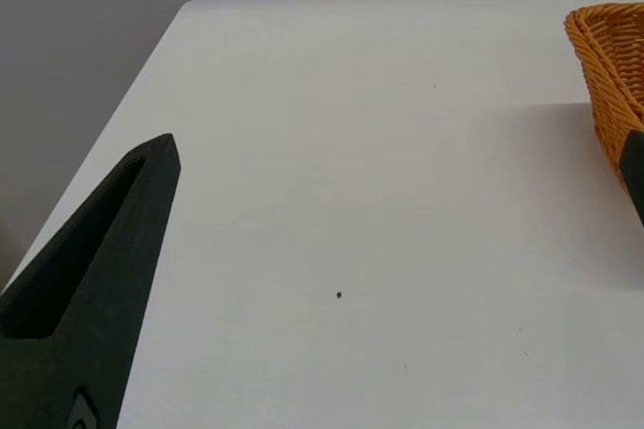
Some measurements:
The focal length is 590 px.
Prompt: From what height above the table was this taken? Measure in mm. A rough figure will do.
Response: 291 mm

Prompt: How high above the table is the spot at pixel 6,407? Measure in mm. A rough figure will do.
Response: 232 mm

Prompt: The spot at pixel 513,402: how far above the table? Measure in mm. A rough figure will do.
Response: 0 mm

